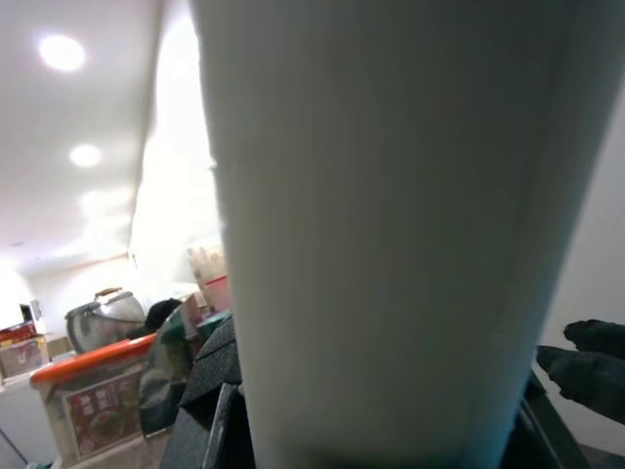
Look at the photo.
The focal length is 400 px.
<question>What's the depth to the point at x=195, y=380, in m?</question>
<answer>Around 0.075 m.</answer>
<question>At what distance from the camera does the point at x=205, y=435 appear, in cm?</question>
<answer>Around 6.4 cm.</answer>
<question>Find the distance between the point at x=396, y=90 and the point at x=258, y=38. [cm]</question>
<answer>Around 1.6 cm.</answer>
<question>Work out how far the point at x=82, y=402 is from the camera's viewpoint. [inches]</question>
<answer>Around 43.9 in.</answer>
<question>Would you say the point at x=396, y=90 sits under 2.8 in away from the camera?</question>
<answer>Yes.</answer>
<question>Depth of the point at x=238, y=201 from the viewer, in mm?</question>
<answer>Around 50 mm.</answer>
